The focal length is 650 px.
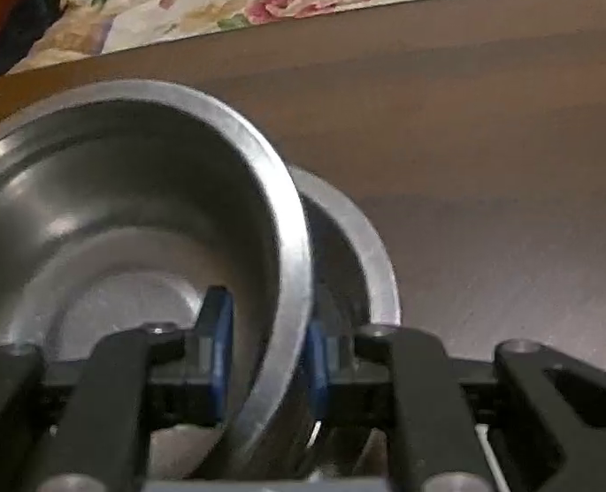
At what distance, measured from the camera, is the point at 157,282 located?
187 mm

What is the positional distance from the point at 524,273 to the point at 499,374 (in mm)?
150

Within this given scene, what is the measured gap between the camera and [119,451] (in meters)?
0.07

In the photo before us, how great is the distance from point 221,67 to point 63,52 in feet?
3.07

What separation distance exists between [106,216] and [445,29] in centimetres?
27.5

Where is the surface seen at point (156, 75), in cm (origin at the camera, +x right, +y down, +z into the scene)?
(-10.2, -11.8, 43.7)

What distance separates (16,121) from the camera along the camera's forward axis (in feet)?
0.59

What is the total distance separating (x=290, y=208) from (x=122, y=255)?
73 millimetres

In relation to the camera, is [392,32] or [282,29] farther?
[282,29]

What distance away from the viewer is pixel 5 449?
7.3 cm

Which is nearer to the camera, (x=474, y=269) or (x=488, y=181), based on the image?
(x=474, y=269)

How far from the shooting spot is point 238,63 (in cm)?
42.1

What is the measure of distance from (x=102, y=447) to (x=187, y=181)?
11.7 cm

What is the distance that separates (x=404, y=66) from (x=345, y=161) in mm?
91

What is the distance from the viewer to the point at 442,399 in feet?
0.27

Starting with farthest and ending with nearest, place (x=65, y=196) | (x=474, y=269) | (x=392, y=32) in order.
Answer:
(x=392, y=32)
(x=474, y=269)
(x=65, y=196)

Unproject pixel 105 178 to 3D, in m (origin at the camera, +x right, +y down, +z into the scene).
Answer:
(-0.059, -0.019, 0.189)

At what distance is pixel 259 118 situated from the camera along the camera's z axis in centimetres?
36.0

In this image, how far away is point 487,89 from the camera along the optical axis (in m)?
0.33

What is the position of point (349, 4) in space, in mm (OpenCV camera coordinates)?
(87, -435, 1130)

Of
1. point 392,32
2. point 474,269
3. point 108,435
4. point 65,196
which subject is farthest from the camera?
point 392,32

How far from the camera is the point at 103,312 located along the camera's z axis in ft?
0.61

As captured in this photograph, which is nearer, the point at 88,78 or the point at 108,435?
the point at 108,435
